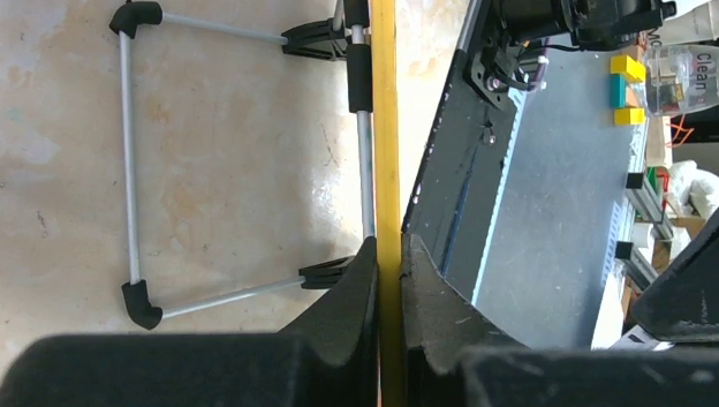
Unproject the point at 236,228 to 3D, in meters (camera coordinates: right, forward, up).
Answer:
(-0.070, 0.293, -0.014)

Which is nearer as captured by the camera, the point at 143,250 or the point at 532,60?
the point at 143,250

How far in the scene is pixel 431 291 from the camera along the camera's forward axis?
3.93 inches

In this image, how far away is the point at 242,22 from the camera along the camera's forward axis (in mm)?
288

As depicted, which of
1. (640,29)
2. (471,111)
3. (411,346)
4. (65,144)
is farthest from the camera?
(471,111)

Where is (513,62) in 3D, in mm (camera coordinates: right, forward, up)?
(158, 495, 144)

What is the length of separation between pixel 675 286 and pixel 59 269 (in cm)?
24.2

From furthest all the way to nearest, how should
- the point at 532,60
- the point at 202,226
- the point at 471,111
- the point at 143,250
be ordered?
the point at 532,60 → the point at 471,111 → the point at 202,226 → the point at 143,250

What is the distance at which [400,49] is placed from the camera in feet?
1.280

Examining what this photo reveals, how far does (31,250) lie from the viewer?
222mm

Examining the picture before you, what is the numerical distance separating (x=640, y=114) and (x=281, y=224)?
700 millimetres

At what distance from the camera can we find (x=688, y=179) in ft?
9.216

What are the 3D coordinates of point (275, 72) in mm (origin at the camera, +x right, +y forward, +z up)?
(-51, 306, 81)

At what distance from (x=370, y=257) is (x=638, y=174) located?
32.87 inches

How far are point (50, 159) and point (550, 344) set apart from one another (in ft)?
1.854

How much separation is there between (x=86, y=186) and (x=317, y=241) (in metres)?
0.144

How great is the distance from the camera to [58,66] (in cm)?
22.4

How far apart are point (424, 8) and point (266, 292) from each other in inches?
10.36

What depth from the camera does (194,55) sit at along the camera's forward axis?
0.881ft

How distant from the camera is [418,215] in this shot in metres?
0.413

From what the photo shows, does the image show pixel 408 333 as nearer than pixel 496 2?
Yes

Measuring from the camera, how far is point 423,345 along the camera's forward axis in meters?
0.072
